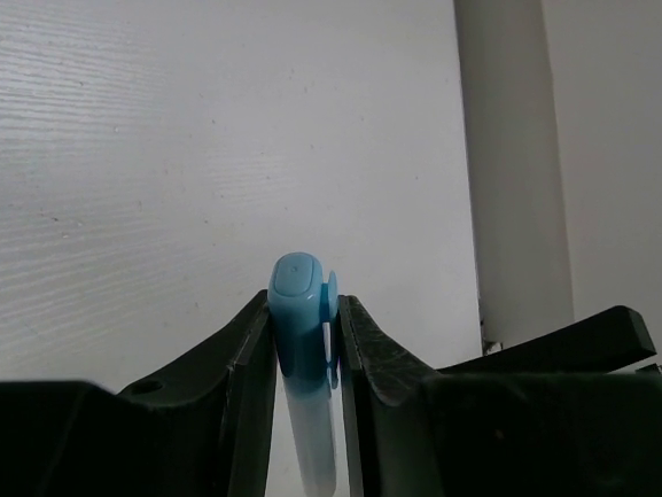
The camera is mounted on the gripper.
quick q: the point at (x=265, y=26) under 0.19 meters from the cam? no
quick q: the point at (x=64, y=165) under 0.1 meters from the cam? no
quick q: the blue marker at (x=300, y=309) under 0.055 meters from the cam? no
quick q: the point at (x=443, y=29) under 0.3 meters from the cam? no
quick q: the point at (x=629, y=14) under 0.24 meters from the cam? no
quick q: the point at (x=25, y=57) under 0.11 meters from the cam? no
